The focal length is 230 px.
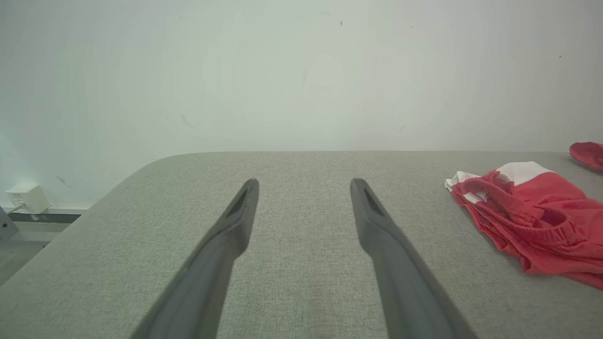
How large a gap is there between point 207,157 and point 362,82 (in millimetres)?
418

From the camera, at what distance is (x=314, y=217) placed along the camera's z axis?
288 millimetres

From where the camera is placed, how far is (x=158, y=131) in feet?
2.081

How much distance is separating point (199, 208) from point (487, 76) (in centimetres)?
73.7

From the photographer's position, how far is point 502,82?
577 mm

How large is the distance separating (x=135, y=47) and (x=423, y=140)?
31.07 inches

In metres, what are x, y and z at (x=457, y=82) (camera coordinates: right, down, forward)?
(0.401, -0.252, 0.579)

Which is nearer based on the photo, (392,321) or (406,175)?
(392,321)

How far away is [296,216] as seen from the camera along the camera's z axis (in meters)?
0.291

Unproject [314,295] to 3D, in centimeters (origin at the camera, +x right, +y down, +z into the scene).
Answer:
(1.2, 10.5, 20.8)

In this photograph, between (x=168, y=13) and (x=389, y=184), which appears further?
(x=168, y=13)

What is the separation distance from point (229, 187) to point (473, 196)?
0.338 meters

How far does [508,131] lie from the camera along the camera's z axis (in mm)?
636

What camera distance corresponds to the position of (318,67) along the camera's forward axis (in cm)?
56.5

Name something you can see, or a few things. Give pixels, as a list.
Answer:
- small white box (26, 197)

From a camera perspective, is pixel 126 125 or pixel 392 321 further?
pixel 126 125

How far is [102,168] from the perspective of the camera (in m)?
0.681

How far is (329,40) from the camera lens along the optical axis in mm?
538
